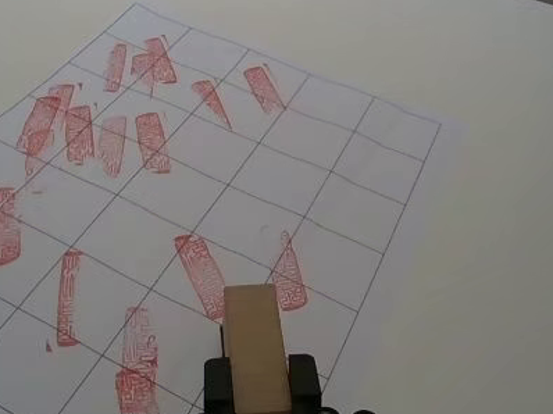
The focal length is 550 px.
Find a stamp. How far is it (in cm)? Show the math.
Location: (256, 343)
Endpoints: (229, 367), (287, 360)
Size in the image = √((287 − 229)² + (367 − 360)²) = 58 px
Actual size ≈ 1.7 cm
Distance = focal length × actual size / size in the image = 550 × 1.7 / 58 = 16.1 cm
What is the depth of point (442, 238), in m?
0.238
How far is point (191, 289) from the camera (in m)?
0.222
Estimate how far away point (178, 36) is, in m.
0.297
